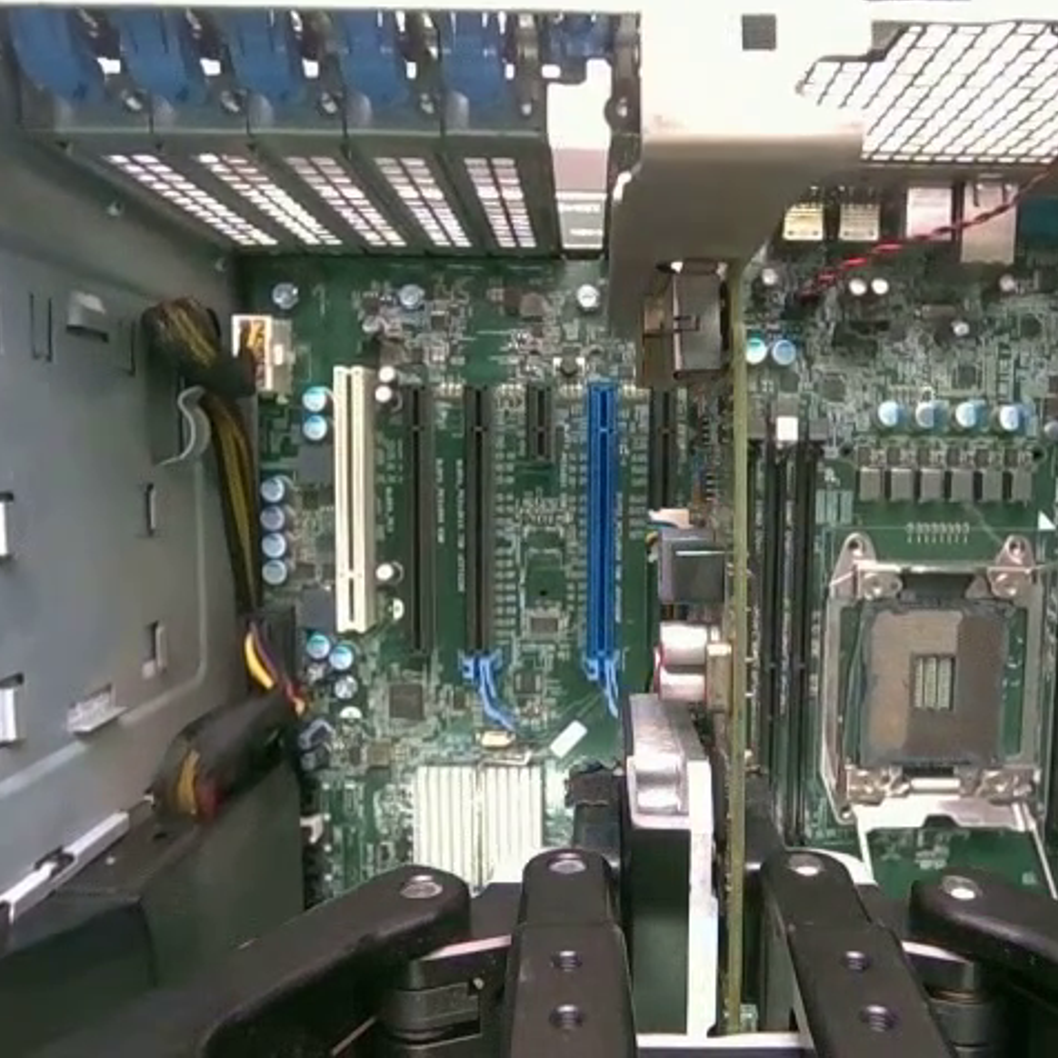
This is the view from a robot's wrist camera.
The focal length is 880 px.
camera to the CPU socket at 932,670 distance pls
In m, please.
0.306
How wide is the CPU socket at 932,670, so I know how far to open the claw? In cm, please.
7.8
